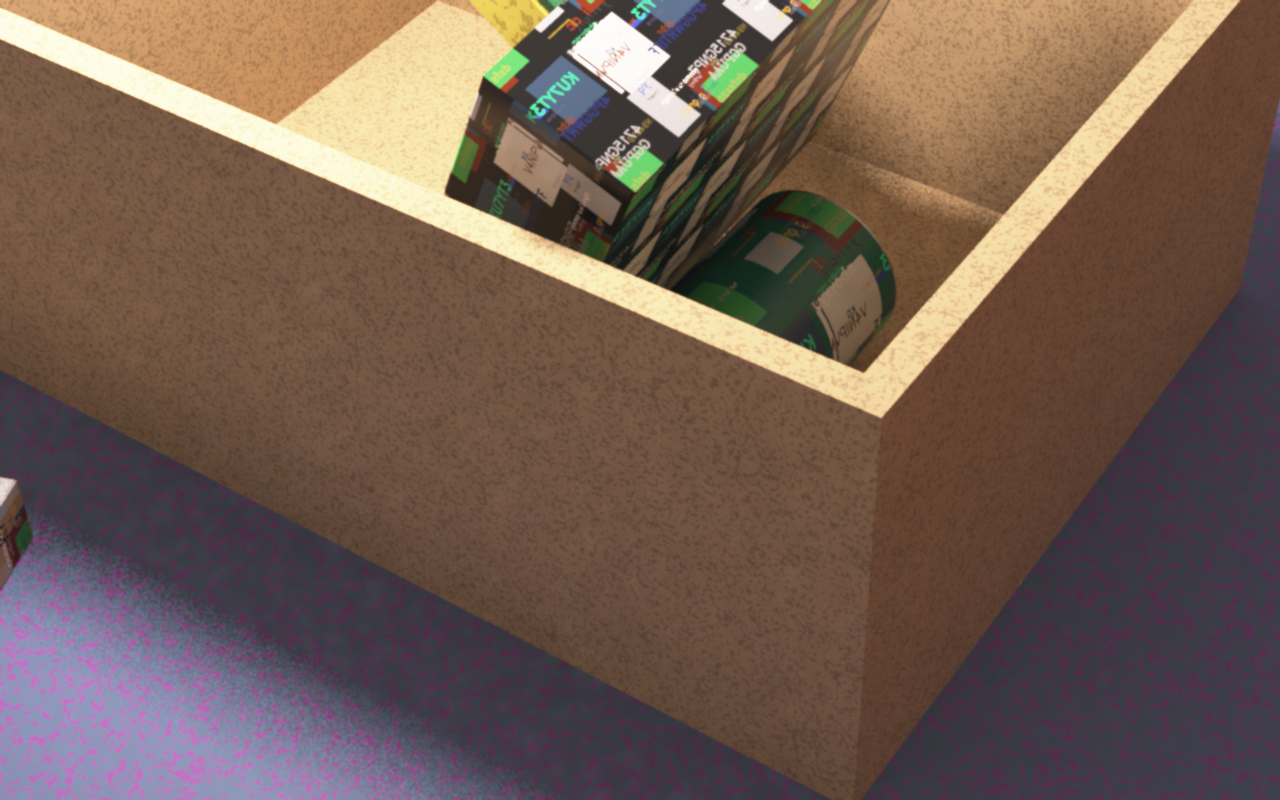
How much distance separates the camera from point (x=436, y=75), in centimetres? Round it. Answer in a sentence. The scene depth at point (x=436, y=75) is 100 cm.
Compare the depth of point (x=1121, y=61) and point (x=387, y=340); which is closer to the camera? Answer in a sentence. In the depth comparison of point (x=1121, y=61) and point (x=387, y=340), the closer one is point (x=387, y=340).
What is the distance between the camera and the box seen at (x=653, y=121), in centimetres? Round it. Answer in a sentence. The box seen at (x=653, y=121) lies at roughly 66 cm from the camera.
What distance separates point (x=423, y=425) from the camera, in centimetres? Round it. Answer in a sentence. Point (x=423, y=425) lies at roughly 73 cm from the camera.
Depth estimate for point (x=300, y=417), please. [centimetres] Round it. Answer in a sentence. The estimated depth of point (x=300, y=417) from the camera is 77 cm.
